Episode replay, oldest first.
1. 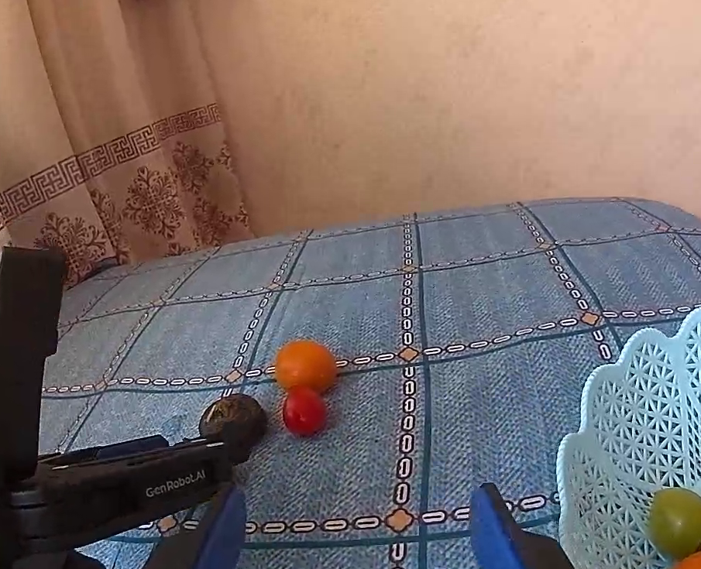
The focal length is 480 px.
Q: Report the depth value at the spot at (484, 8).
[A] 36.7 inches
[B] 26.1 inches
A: [A] 36.7 inches
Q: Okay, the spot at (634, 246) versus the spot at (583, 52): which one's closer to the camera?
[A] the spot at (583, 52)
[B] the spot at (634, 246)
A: [B] the spot at (634, 246)
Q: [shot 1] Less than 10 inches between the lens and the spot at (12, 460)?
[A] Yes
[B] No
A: [A] Yes
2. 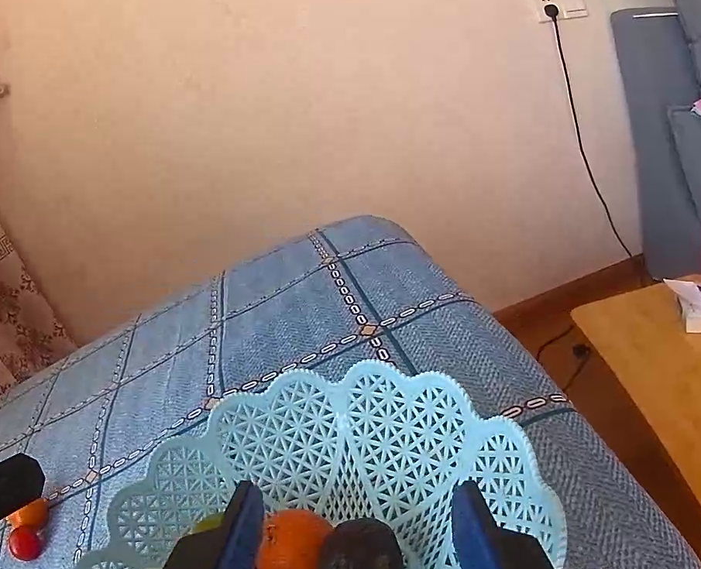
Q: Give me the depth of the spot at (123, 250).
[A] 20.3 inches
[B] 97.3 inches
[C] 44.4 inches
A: [C] 44.4 inches
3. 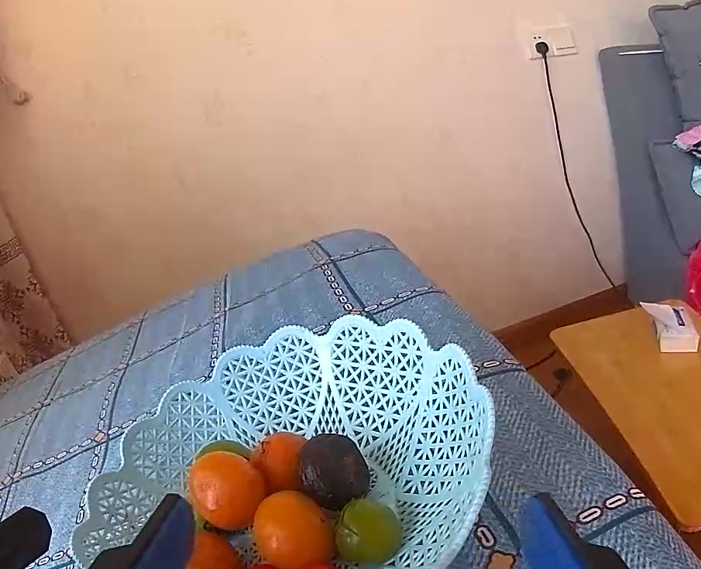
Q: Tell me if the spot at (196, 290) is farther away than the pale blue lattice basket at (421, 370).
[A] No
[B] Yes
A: [B] Yes
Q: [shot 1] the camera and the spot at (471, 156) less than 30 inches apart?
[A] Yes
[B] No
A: [B] No
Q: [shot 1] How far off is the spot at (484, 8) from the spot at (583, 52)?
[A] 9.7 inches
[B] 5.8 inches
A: [A] 9.7 inches
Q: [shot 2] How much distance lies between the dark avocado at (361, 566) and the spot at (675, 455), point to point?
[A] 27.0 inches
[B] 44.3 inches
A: [A] 27.0 inches
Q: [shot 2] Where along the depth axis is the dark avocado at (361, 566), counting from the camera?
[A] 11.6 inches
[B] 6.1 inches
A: [B] 6.1 inches
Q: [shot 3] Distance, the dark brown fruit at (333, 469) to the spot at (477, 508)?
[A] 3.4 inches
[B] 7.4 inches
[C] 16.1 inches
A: [A] 3.4 inches
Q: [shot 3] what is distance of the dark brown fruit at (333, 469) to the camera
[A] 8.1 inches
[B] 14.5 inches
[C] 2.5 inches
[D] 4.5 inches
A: [A] 8.1 inches
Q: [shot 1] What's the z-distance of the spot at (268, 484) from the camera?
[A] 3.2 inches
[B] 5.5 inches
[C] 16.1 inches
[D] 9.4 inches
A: [D] 9.4 inches
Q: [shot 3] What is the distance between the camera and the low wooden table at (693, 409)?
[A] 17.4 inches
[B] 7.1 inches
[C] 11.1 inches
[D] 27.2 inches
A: [D] 27.2 inches
